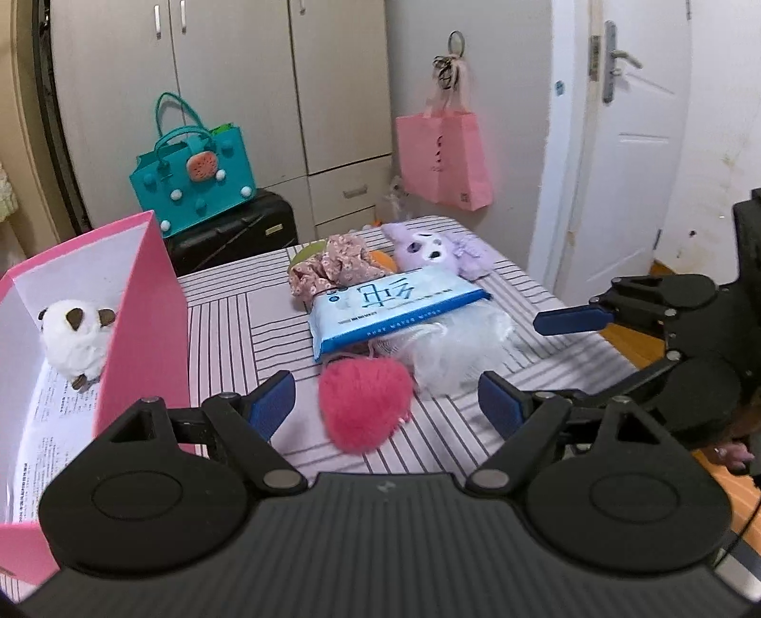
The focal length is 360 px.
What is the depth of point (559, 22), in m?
0.53
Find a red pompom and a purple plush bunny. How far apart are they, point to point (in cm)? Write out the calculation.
Red pompom: at (365, 395), depth: about 20.3 cm
Purple plush bunny: at (463, 254), depth: about 34.2 cm
Offset in the image plane: about 13.3 cm
Depth offset = 34.2 - 20.3 = 13.9 cm
Distance = sqrt(offset in the image plane^2 + depth offset^2) = sqrt(13.3^2 + 13.9^2) = 19.2 cm
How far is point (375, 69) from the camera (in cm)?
103.4
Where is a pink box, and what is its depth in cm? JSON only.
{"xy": [117, 266], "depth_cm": 27.7}
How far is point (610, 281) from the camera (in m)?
1.15
